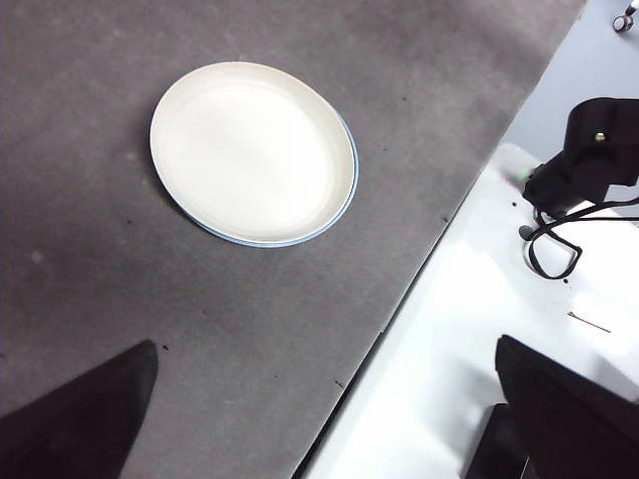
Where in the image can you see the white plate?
<250, 150>
